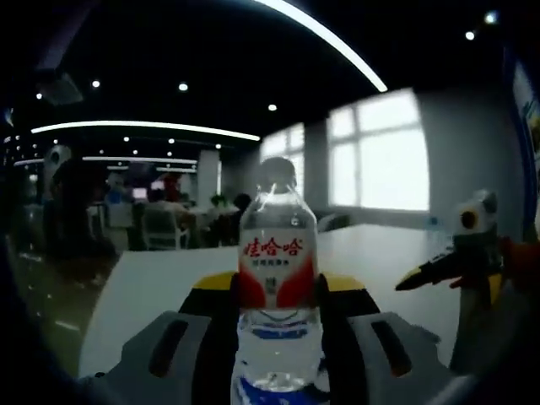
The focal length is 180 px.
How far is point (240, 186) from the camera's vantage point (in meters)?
5.598

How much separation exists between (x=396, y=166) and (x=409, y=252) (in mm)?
1663

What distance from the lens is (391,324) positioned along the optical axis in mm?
45

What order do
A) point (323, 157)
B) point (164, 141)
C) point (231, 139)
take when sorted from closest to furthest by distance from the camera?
point (323, 157)
point (164, 141)
point (231, 139)

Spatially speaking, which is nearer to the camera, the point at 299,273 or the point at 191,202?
the point at 299,273

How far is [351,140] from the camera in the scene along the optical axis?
8.683 feet

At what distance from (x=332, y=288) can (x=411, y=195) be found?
251.3 centimetres

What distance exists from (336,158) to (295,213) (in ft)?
10.027

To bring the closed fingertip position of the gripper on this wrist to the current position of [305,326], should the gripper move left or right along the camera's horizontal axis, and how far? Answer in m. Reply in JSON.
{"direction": "right", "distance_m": 0.019}

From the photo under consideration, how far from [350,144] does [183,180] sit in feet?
16.160

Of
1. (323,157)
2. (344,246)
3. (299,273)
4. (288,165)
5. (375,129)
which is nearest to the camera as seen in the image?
(299,273)

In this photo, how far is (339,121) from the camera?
9.198ft

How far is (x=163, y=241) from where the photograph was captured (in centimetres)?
181.6

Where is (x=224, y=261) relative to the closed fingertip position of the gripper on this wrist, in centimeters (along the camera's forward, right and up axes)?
(68.3, -25.1, -25.9)

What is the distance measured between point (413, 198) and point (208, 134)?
508.8 centimetres

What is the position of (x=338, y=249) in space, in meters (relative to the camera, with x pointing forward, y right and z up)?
(1.037, 0.383, -0.323)

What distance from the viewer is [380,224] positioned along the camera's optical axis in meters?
2.257

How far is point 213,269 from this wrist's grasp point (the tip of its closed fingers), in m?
0.683

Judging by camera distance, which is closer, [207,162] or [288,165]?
[288,165]

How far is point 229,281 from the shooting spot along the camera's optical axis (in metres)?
0.094

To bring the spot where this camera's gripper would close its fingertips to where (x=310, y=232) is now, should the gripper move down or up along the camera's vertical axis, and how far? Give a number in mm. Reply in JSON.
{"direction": "up", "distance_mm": 30}

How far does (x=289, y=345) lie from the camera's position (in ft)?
0.950

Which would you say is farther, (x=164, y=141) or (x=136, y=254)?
(x=164, y=141)

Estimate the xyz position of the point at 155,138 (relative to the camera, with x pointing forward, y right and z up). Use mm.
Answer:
(3898, -3326, 1603)

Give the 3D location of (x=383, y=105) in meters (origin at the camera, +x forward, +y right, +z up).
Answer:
(2.099, 1.608, 1.396)

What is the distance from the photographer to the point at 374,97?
7.210ft

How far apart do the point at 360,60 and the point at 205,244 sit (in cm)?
351.7
